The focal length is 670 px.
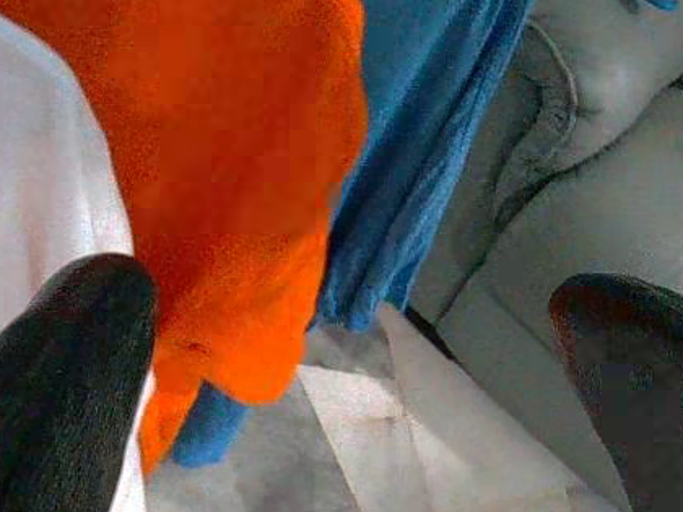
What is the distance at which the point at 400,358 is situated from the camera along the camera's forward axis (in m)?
1.050

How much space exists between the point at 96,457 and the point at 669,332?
0.226 feet

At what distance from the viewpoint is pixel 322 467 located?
0.881 metres

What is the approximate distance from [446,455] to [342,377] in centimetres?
18.7

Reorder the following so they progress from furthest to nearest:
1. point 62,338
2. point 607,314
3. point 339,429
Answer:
point 339,429 > point 607,314 > point 62,338

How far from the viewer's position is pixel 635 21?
704 millimetres

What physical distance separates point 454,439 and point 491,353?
0.154 meters

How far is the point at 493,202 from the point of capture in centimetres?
85.7

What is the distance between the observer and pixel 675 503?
0.079 metres

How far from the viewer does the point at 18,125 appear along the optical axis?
0.142 metres

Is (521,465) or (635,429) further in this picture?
(521,465)

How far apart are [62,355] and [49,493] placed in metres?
0.014

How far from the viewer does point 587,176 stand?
0.756m

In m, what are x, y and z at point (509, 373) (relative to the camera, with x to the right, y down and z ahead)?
(0.232, 0.162, 0.920)

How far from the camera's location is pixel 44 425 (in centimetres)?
6.3

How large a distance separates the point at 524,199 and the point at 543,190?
0.032 m

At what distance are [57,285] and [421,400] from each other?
0.966 meters

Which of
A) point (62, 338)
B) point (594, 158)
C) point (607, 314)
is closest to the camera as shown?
point (62, 338)

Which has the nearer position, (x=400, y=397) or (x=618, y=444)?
(x=618, y=444)

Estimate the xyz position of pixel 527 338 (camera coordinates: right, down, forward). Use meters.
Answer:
(0.240, 0.107, 0.860)

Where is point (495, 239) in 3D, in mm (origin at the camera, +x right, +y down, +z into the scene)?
(201, -21, 877)

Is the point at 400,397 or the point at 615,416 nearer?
the point at 615,416

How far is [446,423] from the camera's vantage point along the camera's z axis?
39.38 inches
